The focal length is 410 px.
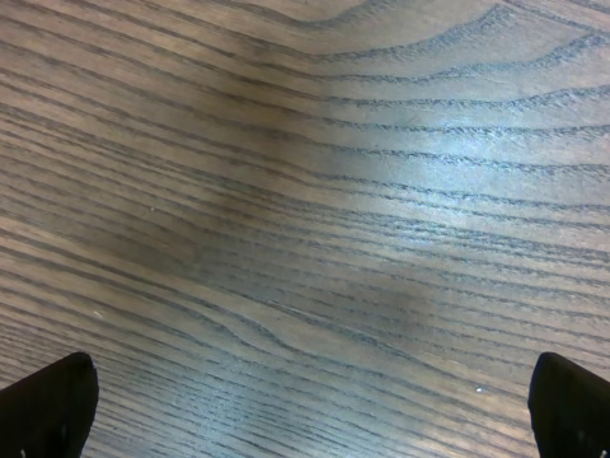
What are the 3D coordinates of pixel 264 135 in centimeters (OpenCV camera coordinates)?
(-1.4, -3.3, 14.6)

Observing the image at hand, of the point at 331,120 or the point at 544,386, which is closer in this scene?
the point at 544,386

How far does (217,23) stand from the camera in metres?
0.141

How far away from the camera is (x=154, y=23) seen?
0.142 m

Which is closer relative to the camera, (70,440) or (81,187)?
(70,440)

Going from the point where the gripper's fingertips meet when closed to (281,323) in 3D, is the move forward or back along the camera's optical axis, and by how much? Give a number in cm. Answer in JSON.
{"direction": "forward", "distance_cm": 6.0}

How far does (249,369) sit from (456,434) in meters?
0.083

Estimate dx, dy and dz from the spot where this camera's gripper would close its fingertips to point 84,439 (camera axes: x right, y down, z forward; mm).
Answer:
(-45, 10, -9)

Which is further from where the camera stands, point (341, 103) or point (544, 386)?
point (341, 103)

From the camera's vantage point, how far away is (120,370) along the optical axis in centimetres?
16.2

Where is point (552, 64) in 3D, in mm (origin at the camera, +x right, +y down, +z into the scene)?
(82, -55, 136)

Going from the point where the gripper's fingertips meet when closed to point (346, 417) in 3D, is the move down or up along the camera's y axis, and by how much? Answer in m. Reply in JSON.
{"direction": "down", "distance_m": 0.039}

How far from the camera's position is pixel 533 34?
0.136 metres

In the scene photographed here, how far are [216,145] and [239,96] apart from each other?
1.9cm

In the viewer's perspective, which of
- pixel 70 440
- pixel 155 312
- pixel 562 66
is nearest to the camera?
pixel 70 440

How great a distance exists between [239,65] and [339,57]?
35 millimetres

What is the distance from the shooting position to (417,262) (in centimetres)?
14.9

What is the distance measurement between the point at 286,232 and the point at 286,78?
5.4cm

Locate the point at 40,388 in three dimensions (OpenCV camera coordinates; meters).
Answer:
(-0.048, 0.029, 0.073)

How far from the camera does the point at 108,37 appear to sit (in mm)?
144

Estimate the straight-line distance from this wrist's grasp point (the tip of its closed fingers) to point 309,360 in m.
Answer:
0.063

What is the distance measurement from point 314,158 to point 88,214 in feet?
0.285

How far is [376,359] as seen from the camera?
154 millimetres

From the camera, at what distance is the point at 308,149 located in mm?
145

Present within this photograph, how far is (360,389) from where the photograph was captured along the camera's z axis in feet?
0.514

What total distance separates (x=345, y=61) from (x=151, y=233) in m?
0.093

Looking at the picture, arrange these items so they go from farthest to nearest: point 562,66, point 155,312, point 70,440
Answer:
point 155,312 → point 562,66 → point 70,440
